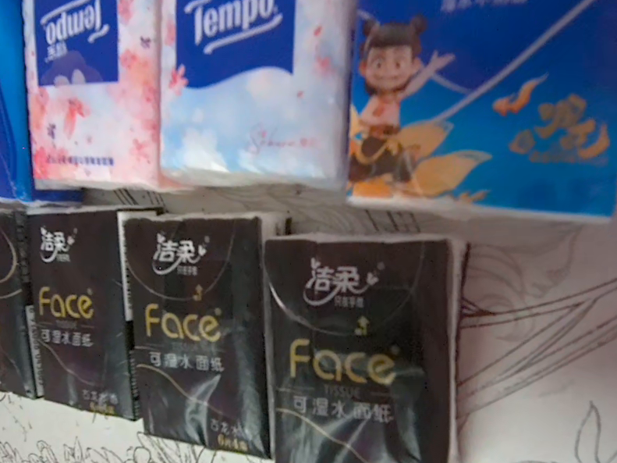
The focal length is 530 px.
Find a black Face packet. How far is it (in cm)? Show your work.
Position in the image: (363, 298)
Edge pixels: (272, 372), (453, 379)
Apparent size = √((453 − 272)² + (379 − 372)²) = 181 px
Physical size ≈ 4.5 cm
Distance = focal length × physical size / apparent size = 530 × 4.5 / 181 = 13.2 cm
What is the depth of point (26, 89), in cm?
16.3
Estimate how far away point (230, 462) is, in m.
0.179
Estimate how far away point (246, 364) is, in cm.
14.1
